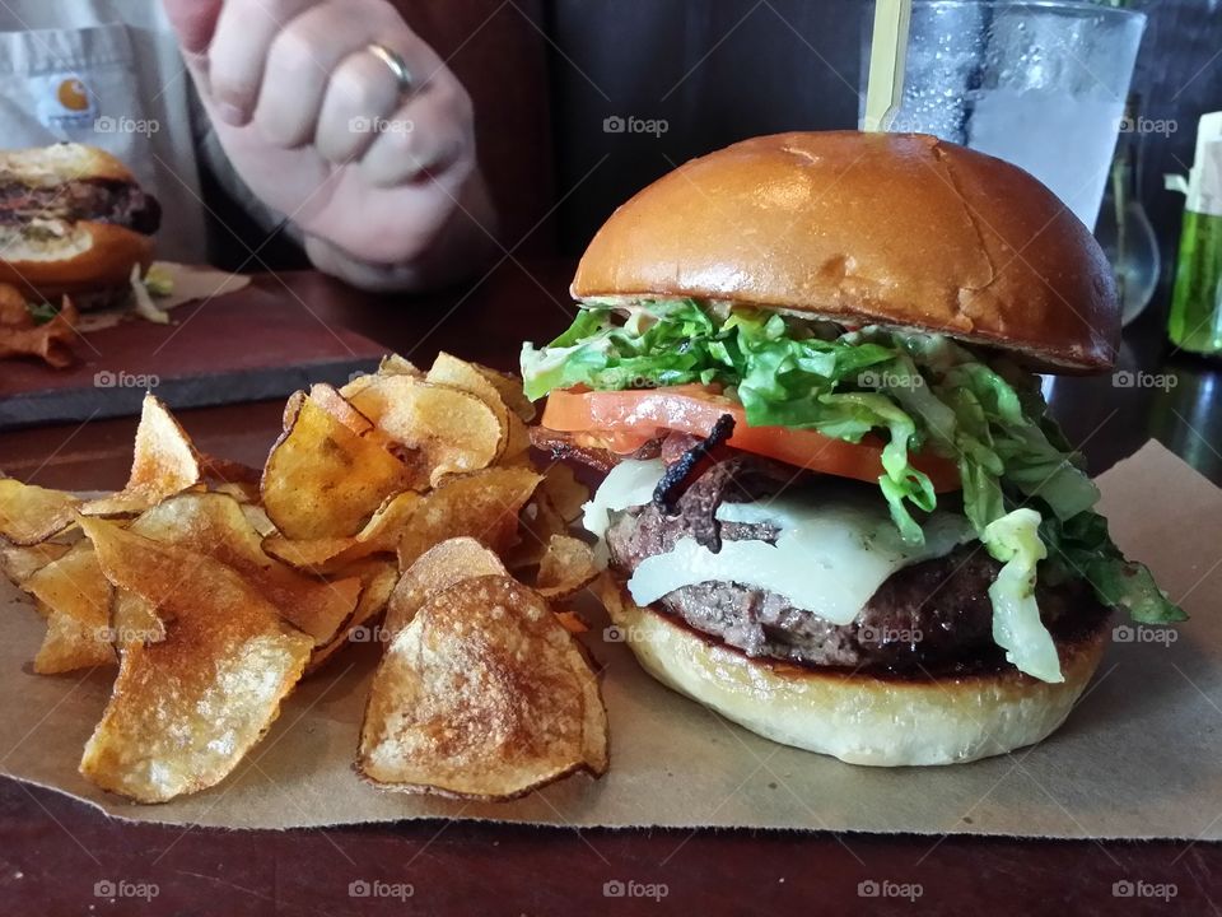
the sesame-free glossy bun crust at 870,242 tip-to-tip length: 10 cm.
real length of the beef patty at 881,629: 10 cm.
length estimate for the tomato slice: 9 cm.
